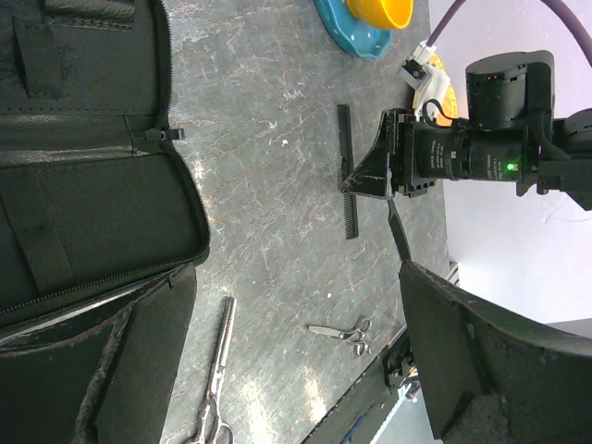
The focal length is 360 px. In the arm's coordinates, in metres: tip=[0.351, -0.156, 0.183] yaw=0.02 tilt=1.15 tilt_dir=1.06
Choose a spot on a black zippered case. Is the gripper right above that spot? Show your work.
Black zippered case: pixel (102, 210)
Going straight down, the gripper lands at: (134, 255)
Gap right in the picture ≈ -0.019 m
Gap up in the picture ≈ 0.030 m
Picture right, in the arm's axes = (cos(yaw), sin(yaw)) = (cos(0.02), sin(0.02)) = (1.000, 0.020)
Picture up, in the arm's axes = (-sin(yaw), cos(yaw)) = (-0.020, 1.000)
Move = gap right × picture right + gap up × picture up = -0.019 × (1.000, 0.020) + 0.030 × (-0.020, 1.000) = (-0.020, 0.030) m
New position = tip + move = (0.351, -0.156) + (-0.020, 0.030) = (0.331, -0.126) m
Distance to move = √((-0.020)² + 0.030²) = 0.036 m
Lined up (within 0.02 m)? 0.036 ≥ 0.02, so no
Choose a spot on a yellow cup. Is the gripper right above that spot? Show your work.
Yellow cup: pixel (383, 14)
Going straight down, the gripper lands at: (134, 255)
Gap right in the picture ≈ 0.277 m
Gap up in the picture ≈ 0.281 m
Picture right, in the arm's axes = (cos(yaw), sin(yaw)) = (cos(0.02), sin(0.02)) = (1.000, 0.020)
Picture up, in the arm's axes = (-sin(yaw), cos(yaw)) = (-0.020, 1.000)
Move = gap right × picture right + gap up × picture up = 0.277 × (1.000, 0.020) + 0.281 × (-0.020, 1.000) = (0.271, 0.287) m
New position = tip + move = (0.351, -0.156) + (0.271, 0.287) = (0.622, 0.131) m
Distance to move = √(0.271² + 0.287²) = 0.395 m
Lined up (within 0.02 m)? 0.395 ≥ 0.02, so no
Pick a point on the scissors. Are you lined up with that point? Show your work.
Scissors: pixel (363, 326)
Going straight down, the gripper lands at: (134, 255)
Gap right in the picture ≈ 0.352 m
Gap up in the picture ≈ -0.121 m
Picture right, in the arm's axes = (cos(yaw), sin(yaw)) = (cos(0.02), sin(0.02)) = (1.000, 0.020)
Picture up, in the arm's axes = (-sin(yaw), cos(yaw)) = (-0.020, 1.000)
Move = gap right × picture right + gap up × picture up = 0.352 × (1.000, 0.020) + (-0.121) × (-0.020, 1.000) = (0.354, -0.114) m
New position = tip + move = (0.351, -0.156) + (0.354, -0.114) = (0.705, -0.270) m
Distance to move = √(0.354² + (-0.114)²) = 0.372 m
Lined up (within 0.02 m)? 0.372 ≥ 0.02, so no
